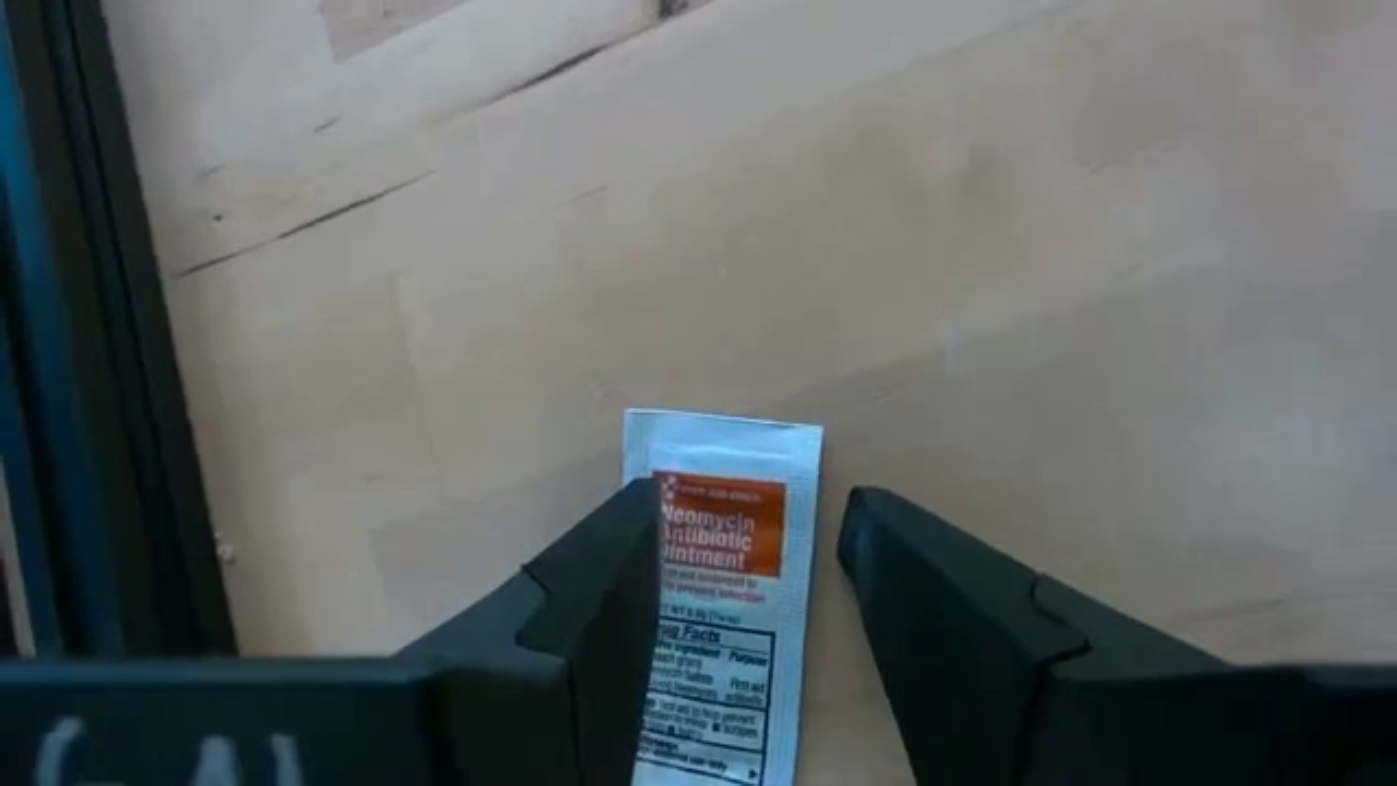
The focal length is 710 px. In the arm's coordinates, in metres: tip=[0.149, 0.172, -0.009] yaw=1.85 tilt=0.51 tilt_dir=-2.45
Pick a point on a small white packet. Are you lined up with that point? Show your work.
Small white packet: pixel (734, 468)
Spot straight below the gripper: (768, 522)
Gap right in the picture ≈ -0.004 m
Gap up in the picture ≈ 0.008 m
Picture right, in the arm's axes = (cos(yaw), sin(yaw)) = (cos(1.85), sin(1.85)) = (-0.276, 0.961)
Picture up, in the arm's axes = (-sin(yaw), cos(yaw)) = (-0.961, -0.276)
Move = gap right · picture right + gap up · picture up = -0.004 · (-0.276, 0.961) + 0.008 · (-0.961, -0.276) = (-0.007, -0.006) m
Goal = tip + move = (0.149, 0.172) + (-0.007, -0.006) = (0.142, 0.166) m
Distance to move = √((-0.007)² + (-0.006)²) = 0.009 m
Lined up (within 0.02 m)? 0.009 < 0.02, so yes
